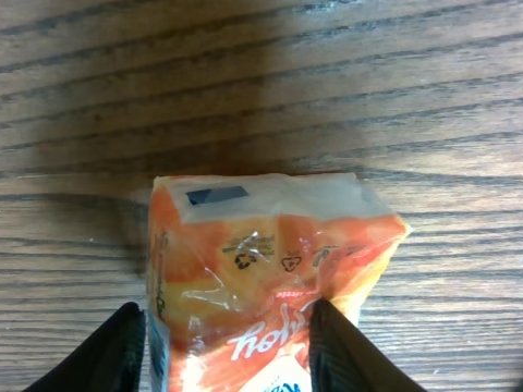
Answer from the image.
At what distance from the camera does the snack packet appear?
About 0.074 m.
sideways and vertical correction to aim the gripper at the snack packet?
Roughly 0.011 m right and 0.031 m up.
